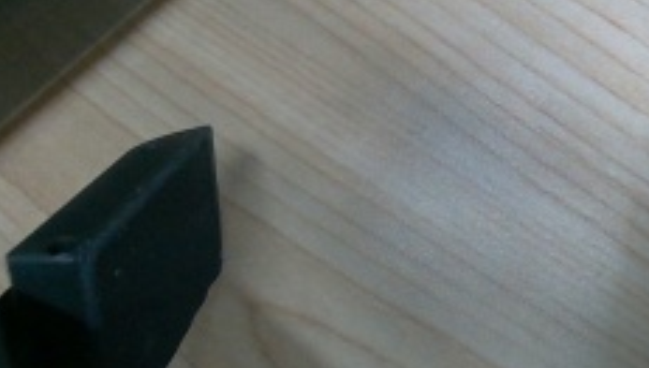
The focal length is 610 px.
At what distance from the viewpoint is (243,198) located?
0.358 ft

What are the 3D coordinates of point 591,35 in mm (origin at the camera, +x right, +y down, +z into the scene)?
(53, -30, 114)

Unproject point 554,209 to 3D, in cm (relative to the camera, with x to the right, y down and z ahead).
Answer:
(4.0, 0.4, 10.2)

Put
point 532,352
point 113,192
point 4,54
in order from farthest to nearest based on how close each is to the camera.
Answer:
point 4,54
point 532,352
point 113,192

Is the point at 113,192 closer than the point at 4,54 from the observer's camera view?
Yes

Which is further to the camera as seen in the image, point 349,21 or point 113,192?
point 349,21

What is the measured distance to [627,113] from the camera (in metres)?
0.107

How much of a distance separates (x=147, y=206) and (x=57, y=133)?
0.056 metres

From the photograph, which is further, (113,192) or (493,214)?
(493,214)

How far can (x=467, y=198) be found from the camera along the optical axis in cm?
10.4

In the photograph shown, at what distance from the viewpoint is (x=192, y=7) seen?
0.418ft

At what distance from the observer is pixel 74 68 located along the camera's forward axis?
0.124m

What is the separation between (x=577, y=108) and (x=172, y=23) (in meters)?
0.082

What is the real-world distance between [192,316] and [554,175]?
0.063m

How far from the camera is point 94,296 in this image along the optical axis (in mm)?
63

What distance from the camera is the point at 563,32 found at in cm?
11.6

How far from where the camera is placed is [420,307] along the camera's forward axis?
0.322 feet

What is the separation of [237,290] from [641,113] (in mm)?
78

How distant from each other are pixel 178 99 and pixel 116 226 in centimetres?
5.6

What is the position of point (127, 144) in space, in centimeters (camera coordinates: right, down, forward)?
(-3.5, -0.7, 11.6)

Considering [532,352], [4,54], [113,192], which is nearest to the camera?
[113,192]

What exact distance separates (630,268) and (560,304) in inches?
0.54

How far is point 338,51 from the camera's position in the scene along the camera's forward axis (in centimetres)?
11.9
